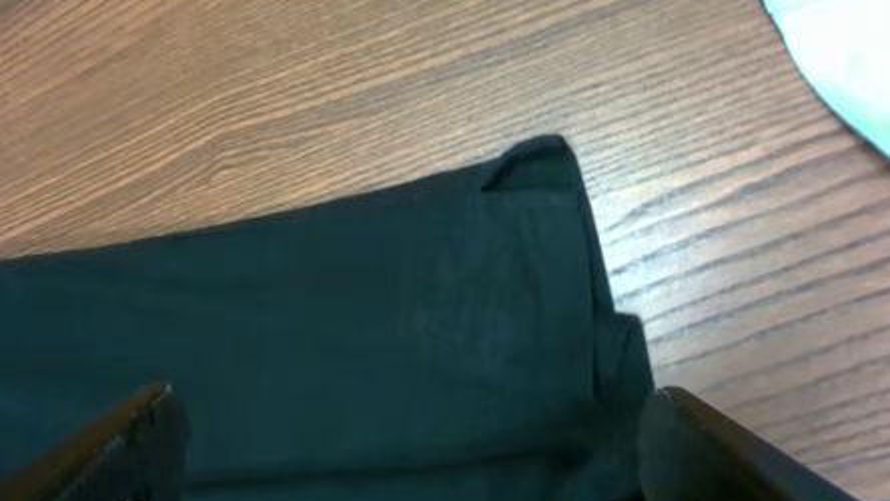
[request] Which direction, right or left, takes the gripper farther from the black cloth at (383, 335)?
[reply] Right.
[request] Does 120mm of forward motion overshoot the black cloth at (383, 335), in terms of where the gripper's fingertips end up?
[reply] No.
